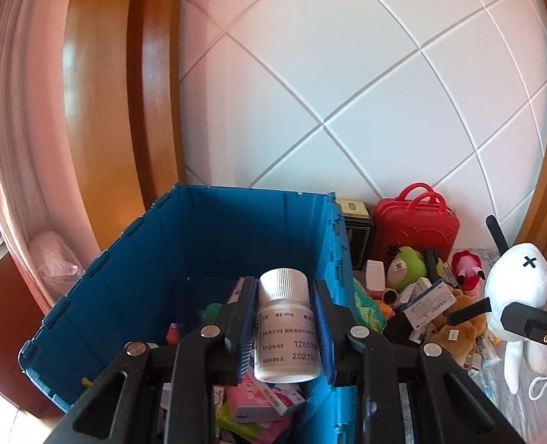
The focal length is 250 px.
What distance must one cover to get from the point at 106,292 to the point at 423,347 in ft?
1.46

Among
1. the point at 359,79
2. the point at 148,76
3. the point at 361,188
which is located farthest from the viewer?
the point at 361,188

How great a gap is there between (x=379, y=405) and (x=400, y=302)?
59.3cm

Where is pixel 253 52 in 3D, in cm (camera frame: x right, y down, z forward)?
(-6.3, -49.5, 59.4)

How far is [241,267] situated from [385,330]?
0.43m

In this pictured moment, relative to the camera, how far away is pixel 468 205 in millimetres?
765

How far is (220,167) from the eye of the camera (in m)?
0.79

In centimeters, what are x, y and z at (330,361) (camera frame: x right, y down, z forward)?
(1.9, 4.6, 7.1)

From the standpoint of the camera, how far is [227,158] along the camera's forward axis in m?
0.77

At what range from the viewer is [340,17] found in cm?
51.2

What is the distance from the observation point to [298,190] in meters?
0.81

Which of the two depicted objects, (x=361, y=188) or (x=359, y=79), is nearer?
(x=359, y=79)

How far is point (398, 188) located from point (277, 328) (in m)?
0.82

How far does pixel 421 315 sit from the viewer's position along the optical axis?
464mm

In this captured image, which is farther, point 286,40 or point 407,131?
point 407,131

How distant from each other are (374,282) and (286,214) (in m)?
0.28

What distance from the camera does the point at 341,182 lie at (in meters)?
0.78

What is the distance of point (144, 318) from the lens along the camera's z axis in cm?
43.4

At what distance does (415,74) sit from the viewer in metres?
0.57

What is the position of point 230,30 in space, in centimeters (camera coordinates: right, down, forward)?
(-13.4, -56.7, 55.8)

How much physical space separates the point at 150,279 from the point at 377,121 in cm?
75.4

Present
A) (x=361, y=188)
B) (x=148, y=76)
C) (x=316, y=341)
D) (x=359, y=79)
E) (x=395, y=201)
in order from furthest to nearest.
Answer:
(x=361, y=188) > (x=395, y=201) > (x=359, y=79) > (x=148, y=76) > (x=316, y=341)

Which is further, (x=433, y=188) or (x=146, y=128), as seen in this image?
(x=433, y=188)
